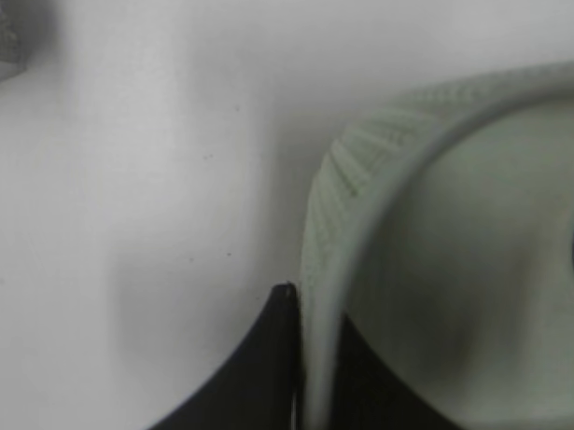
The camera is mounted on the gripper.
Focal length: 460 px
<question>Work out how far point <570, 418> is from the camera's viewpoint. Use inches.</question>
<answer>Estimated at 6.9in.</answer>
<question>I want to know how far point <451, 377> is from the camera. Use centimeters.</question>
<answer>Its depth is about 16.6cm.</answer>
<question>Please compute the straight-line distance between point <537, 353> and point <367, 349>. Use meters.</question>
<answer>It's about 0.111m.</answer>
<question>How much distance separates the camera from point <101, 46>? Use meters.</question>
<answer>It's roughly 0.136m from the lens.</answer>
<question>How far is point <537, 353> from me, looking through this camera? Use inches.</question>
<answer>About 6.5in.</answer>
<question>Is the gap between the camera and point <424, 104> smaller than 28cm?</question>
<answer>yes</answer>
